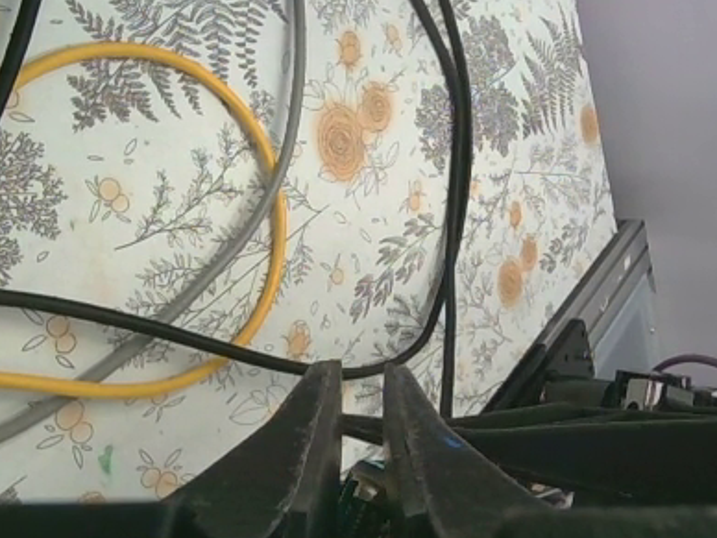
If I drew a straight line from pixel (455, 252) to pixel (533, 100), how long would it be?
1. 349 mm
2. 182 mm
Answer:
2
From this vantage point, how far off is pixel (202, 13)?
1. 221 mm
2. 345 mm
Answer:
2
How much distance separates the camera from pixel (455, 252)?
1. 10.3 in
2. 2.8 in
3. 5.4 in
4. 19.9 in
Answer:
4
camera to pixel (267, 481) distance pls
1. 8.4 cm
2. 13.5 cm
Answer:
1
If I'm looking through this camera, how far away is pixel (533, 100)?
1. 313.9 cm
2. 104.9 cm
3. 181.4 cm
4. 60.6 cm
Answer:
4
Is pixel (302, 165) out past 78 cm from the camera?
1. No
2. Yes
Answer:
1
